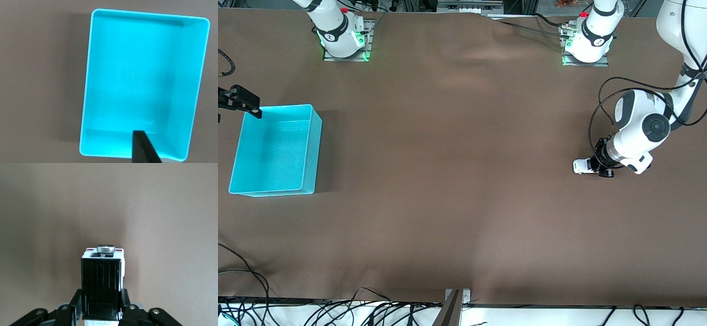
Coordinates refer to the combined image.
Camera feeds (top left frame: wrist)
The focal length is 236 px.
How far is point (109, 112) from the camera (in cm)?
60.6
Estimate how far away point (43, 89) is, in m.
0.593
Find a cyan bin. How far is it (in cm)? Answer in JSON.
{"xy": [189, 85], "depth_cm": 53.5}
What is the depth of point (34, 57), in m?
0.580
